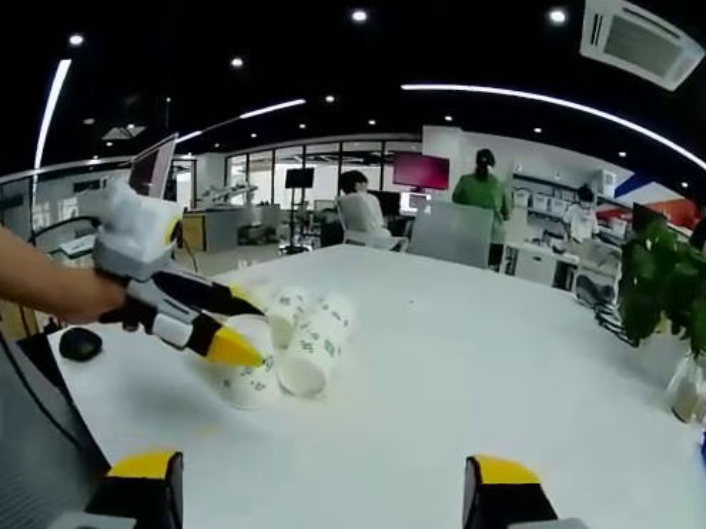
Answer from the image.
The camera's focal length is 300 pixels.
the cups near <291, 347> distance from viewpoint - 12.3 inches.
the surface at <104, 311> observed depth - 7.7 inches.
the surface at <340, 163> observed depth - 205.5 inches.
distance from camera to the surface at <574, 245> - 118.2 inches.
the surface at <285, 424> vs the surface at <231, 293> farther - The surface at <231, 293>.
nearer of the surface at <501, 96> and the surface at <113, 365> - The surface at <113, 365>.
